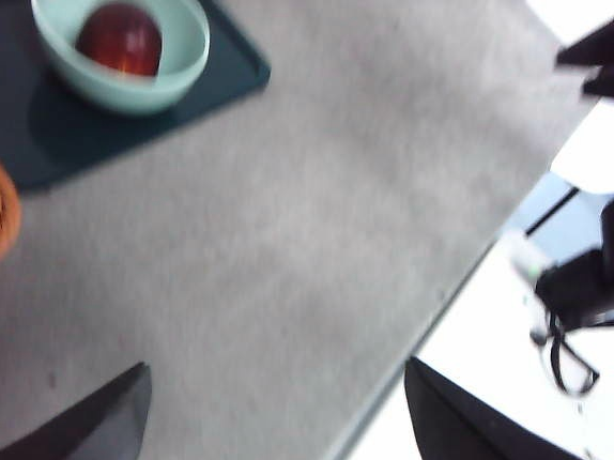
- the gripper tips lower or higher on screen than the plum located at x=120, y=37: lower
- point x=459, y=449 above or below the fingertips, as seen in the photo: below
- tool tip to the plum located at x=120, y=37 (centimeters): 31.1
